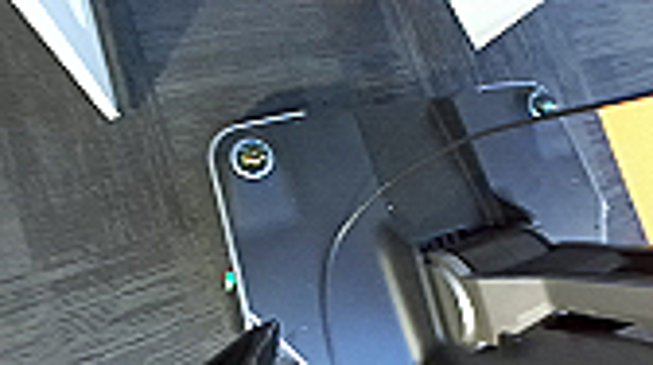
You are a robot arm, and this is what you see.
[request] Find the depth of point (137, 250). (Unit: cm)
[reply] 66
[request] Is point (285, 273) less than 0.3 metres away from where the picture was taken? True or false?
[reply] false
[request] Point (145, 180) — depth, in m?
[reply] 0.68
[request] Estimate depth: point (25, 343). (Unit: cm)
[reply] 58
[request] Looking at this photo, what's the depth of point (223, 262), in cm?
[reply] 70
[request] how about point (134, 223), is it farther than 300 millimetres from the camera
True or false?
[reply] true
